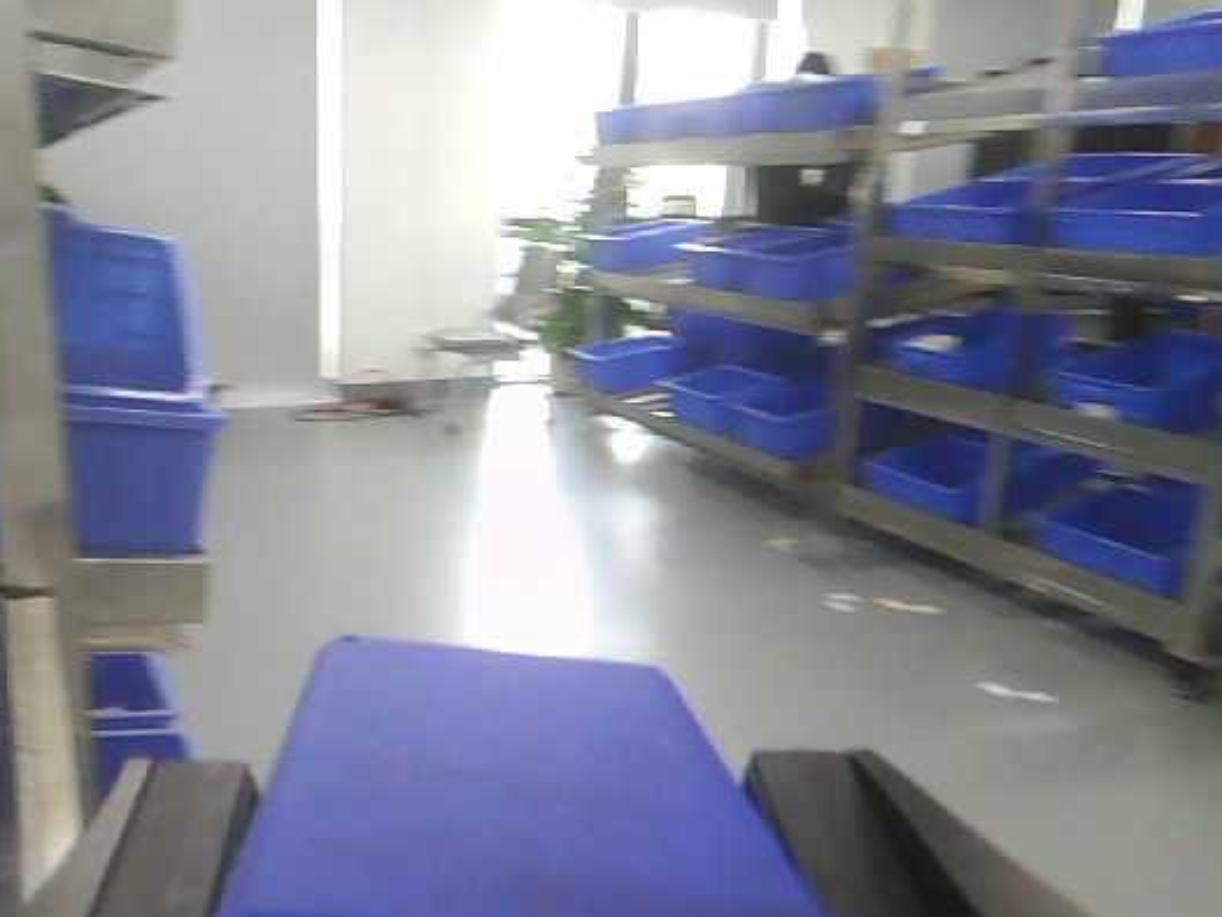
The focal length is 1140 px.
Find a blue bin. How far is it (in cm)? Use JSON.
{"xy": [513, 897], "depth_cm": 7.9}
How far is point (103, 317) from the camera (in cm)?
138.4
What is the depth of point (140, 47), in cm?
101.9
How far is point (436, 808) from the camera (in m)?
0.09
